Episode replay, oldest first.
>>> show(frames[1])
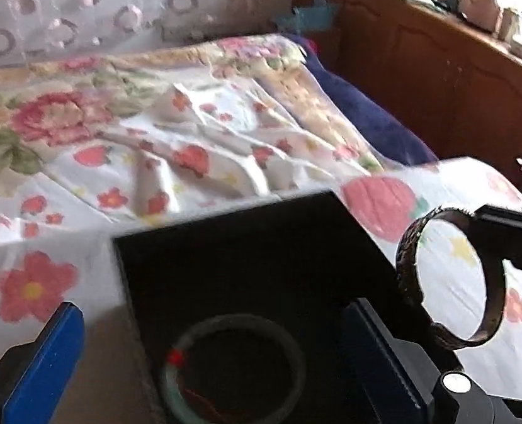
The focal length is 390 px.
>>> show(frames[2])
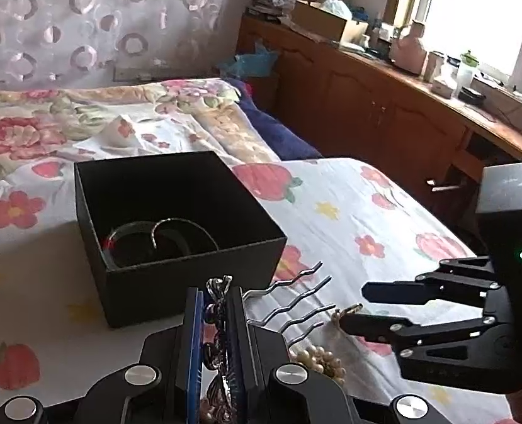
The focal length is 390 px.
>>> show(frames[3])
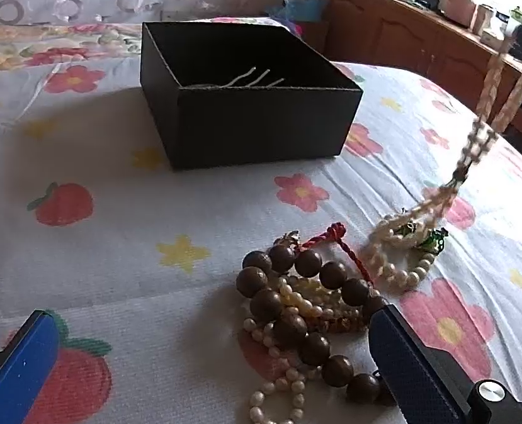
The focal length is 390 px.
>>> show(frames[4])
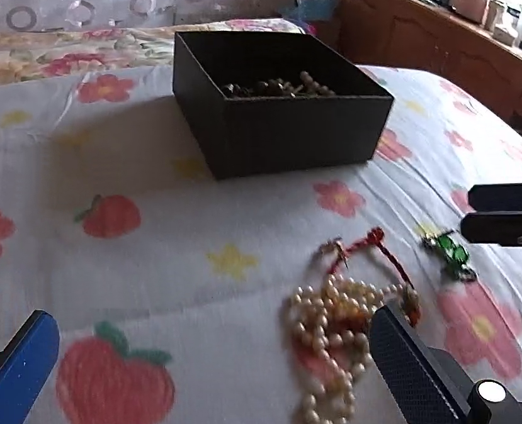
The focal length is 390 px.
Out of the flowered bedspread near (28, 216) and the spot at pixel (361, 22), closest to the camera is the flowered bedspread near (28, 216).
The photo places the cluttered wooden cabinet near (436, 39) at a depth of 1391 mm.
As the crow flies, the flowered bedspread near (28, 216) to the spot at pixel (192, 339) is 120 mm.
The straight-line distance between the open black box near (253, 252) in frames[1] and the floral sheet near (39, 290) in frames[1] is 133 mm.
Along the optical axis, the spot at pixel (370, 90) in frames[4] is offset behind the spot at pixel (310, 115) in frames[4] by 37 mm.
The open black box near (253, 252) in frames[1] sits 217 mm from the camera.
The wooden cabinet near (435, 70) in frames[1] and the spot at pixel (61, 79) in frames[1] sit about 1349 mm from each other.
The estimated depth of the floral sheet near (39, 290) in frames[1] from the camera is 207 mm.
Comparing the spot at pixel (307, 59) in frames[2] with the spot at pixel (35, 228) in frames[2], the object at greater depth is the spot at pixel (307, 59) in frames[2].
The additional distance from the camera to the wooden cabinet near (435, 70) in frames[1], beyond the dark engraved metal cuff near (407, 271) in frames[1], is 1218 mm.
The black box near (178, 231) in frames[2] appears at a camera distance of 316 mm.
